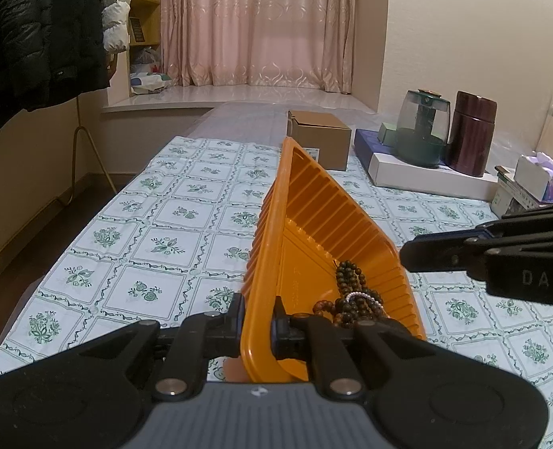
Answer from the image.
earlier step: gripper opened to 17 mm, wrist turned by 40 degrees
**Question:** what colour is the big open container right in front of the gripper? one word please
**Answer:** orange

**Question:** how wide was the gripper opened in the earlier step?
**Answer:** it was opened to 17 mm.

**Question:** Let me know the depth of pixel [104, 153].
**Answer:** 154.3 cm

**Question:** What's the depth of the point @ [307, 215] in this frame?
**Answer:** 34.0 cm

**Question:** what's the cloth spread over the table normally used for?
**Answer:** it's used to cover and protect a table and make it look nice.

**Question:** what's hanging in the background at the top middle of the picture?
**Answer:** pleated curtains

